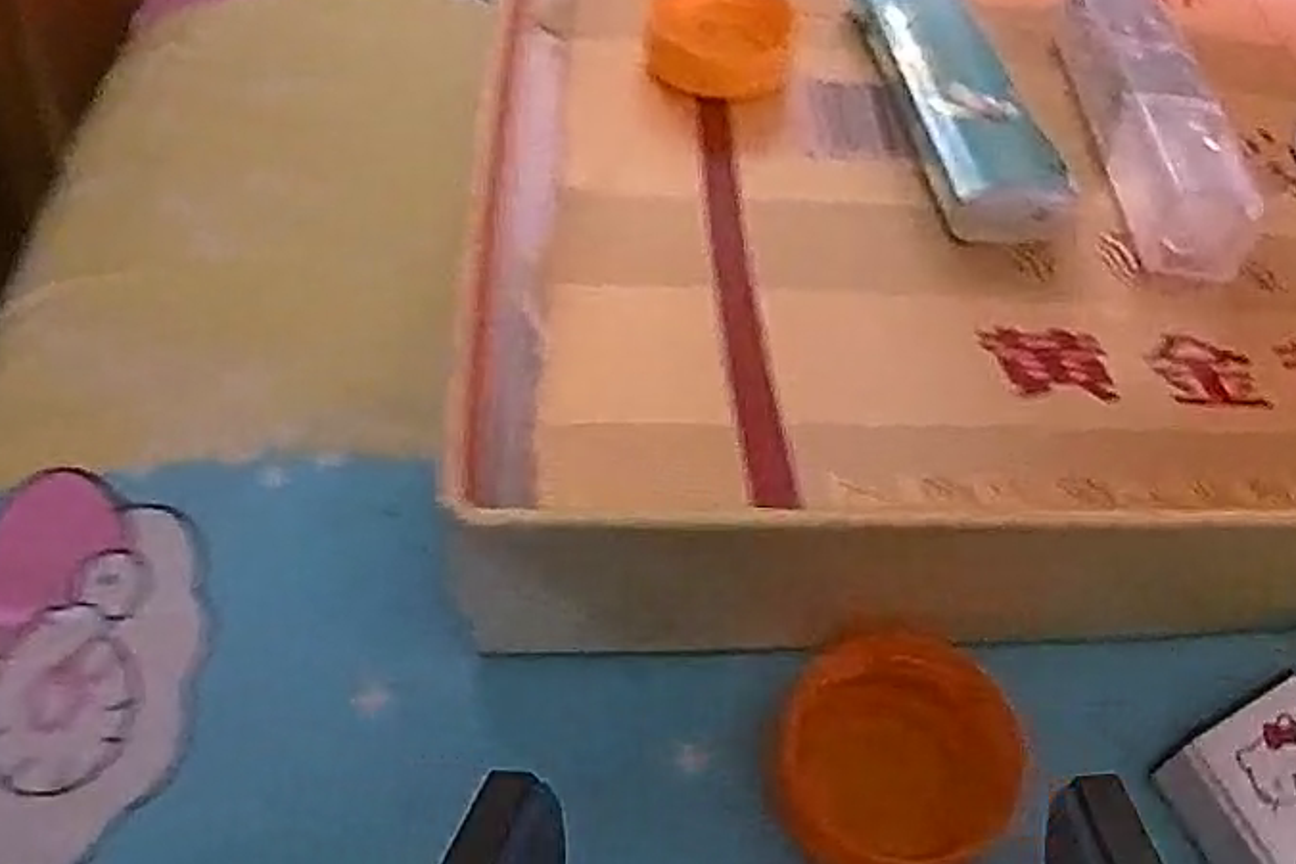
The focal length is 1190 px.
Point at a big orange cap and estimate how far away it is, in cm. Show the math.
Position in the image: (898, 755)
Edge pixels: (799, 854), (984, 669)
Span in pixels = √((984 - 799)² + (854 - 669)²) = 262 px
Real span ≈ 3.3 cm
Distance from the camera = focal length · real span / span in pixels = 1190 · 3.3 / 262 = 15.0 cm
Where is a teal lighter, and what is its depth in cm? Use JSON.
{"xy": [961, 104], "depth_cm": 20.8}
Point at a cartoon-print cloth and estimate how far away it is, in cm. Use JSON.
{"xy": [165, 525], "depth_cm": 15.0}
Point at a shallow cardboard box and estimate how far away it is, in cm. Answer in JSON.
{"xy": [1220, 554], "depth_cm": 14.5}
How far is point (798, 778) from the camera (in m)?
0.135
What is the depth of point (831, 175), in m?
0.208
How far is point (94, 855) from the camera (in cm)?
12.2
